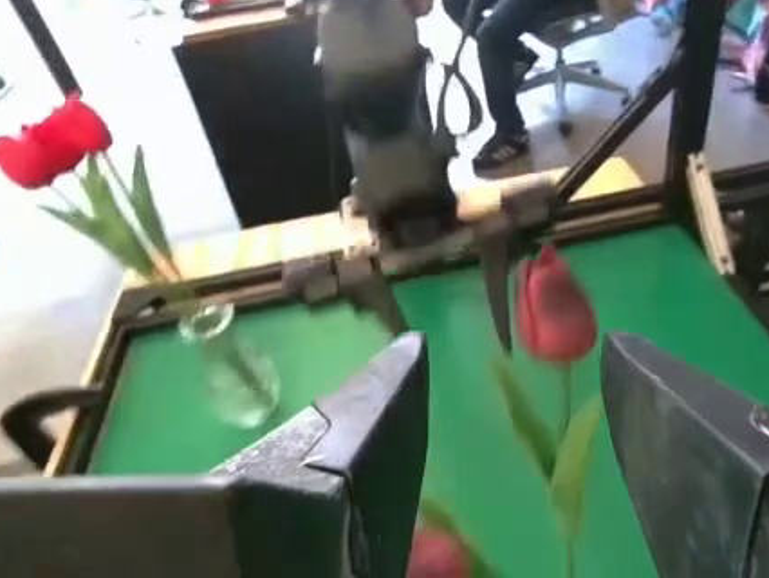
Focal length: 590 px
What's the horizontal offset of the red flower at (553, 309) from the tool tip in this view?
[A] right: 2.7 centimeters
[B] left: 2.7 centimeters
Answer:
[A]
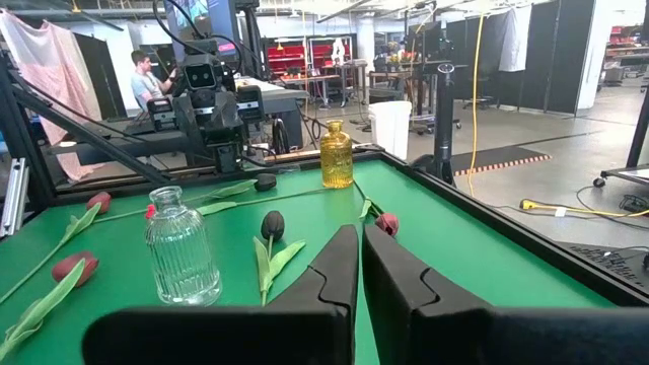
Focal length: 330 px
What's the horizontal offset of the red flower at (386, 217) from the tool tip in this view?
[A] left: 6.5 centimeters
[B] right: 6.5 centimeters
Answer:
[B]
